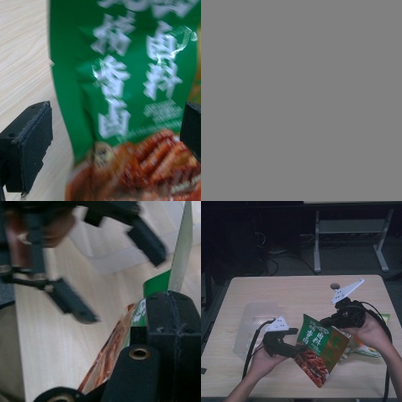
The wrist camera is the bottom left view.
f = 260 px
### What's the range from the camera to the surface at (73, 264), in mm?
380 mm or so.

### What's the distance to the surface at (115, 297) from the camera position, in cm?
33.7 cm, roughly.

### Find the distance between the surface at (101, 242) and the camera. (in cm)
Looks like 38.6 cm.

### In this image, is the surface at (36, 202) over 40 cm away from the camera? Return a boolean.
False

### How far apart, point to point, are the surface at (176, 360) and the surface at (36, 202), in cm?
It's about 15.2 cm.

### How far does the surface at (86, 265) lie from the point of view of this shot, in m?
I'd estimate 0.373 m.

